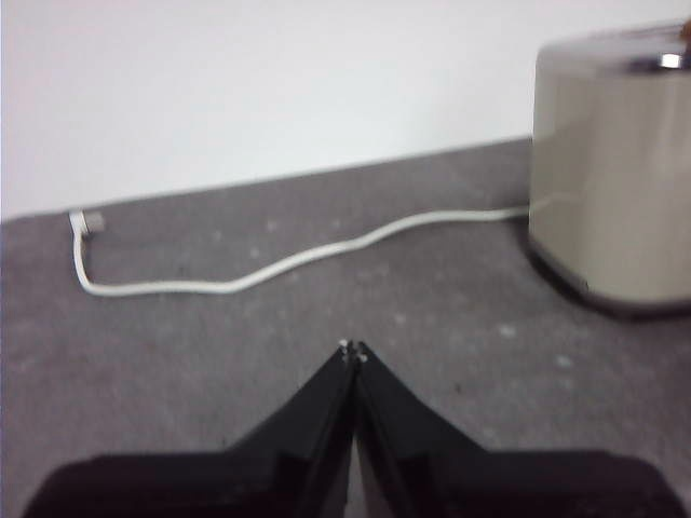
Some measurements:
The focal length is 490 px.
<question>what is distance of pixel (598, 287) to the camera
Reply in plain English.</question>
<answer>Estimated at 34.0 cm.</answer>
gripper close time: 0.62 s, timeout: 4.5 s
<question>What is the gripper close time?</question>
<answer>0.62 s</answer>
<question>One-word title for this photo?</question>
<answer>Cord</answer>
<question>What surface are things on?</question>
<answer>A dark grey speckled countertop</answer>
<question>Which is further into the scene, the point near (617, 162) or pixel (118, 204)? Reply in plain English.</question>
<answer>My answer is pixel (118, 204).</answer>
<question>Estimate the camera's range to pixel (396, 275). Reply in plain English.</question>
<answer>Its depth is about 44.0 cm.</answer>
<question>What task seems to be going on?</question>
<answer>Possibly reaching for a white cord</answer>
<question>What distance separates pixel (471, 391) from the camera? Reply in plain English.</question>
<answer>Looks like 30.5 cm.</answer>
